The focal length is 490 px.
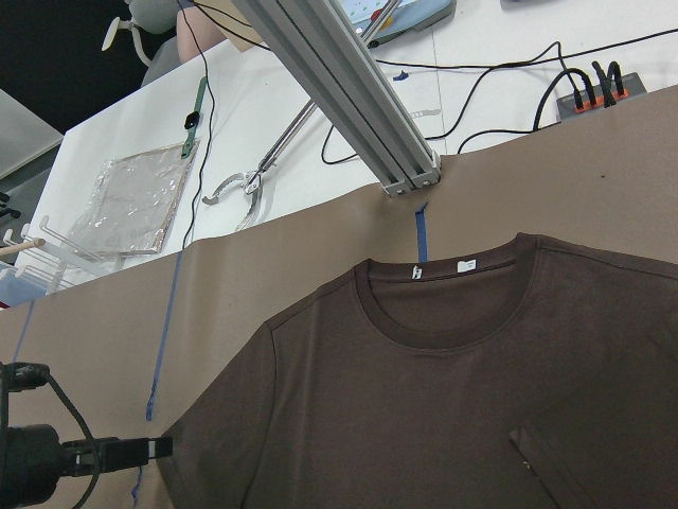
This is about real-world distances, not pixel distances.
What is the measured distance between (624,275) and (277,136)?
685mm

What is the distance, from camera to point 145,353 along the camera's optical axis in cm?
70.5

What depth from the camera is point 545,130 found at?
1.711 feet

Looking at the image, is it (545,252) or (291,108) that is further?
(291,108)

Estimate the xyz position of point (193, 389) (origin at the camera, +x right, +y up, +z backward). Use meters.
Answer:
(-0.188, -0.175, -0.625)

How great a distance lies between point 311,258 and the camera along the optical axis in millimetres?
617

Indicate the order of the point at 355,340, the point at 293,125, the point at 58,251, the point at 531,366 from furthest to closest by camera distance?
the point at 58,251
the point at 293,125
the point at 355,340
the point at 531,366

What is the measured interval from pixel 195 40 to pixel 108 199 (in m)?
0.48

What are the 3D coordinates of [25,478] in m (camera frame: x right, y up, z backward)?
(-0.273, -0.196, -0.422)

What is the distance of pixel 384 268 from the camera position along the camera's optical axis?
0.55 meters

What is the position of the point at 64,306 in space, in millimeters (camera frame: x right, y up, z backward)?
(-497, -97, -880)

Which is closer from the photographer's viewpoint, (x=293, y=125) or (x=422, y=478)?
(x=422, y=478)

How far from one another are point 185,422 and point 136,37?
6.785ft

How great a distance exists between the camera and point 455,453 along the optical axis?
429mm

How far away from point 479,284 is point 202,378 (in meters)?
0.37

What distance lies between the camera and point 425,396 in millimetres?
465

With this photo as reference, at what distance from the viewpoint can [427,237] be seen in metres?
0.54

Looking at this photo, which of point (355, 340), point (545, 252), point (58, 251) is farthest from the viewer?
point (58, 251)

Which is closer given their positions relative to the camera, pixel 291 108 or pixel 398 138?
pixel 398 138

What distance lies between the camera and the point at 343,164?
2.682 feet

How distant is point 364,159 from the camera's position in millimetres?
527

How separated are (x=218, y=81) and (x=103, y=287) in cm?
57.9

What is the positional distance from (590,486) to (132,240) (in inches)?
37.12
